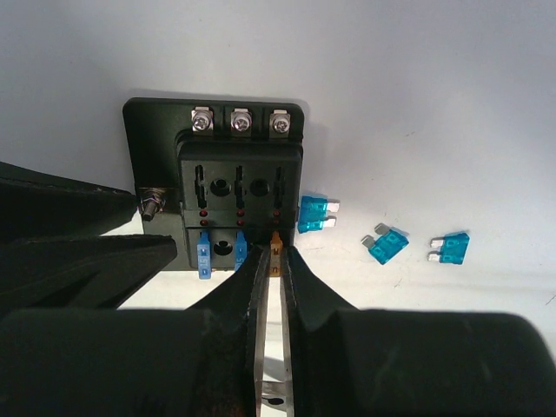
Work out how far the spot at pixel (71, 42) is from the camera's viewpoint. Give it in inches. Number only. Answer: 4.6
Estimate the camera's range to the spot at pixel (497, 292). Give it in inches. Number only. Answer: 8.3
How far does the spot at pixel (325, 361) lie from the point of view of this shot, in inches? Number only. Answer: 1.2
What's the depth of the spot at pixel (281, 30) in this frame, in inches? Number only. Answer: 4.7
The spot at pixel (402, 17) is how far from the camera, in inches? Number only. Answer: 4.7
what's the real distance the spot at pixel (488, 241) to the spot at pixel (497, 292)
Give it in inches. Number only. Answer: 1.9
